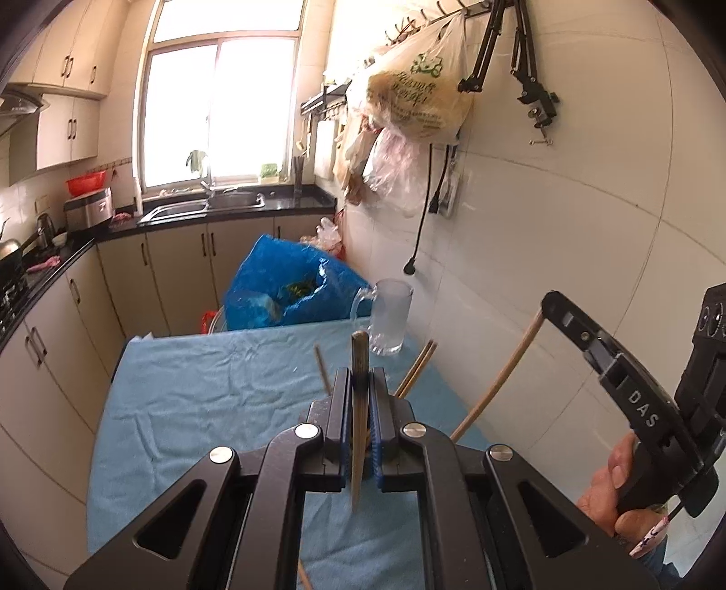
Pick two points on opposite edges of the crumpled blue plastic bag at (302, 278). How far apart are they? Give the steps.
Actual size ~ 40.7 cm
Opposite edges: (230, 284), (358, 274)
Apparent size = sqrt((358 - 230)**2 + (284 - 274)**2) = 128 px
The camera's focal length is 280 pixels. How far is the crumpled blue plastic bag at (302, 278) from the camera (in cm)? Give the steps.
Distance = focal length * actual size / apparent size = 280 * 40.7 / 128 = 89.0 cm
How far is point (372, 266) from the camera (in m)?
1.11
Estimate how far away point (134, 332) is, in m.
1.36
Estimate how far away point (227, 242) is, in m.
1.35
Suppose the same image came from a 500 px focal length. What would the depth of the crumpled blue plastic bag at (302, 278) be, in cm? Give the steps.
Distance = focal length * actual size / apparent size = 500 * 40.7 / 128 = 159.0 cm
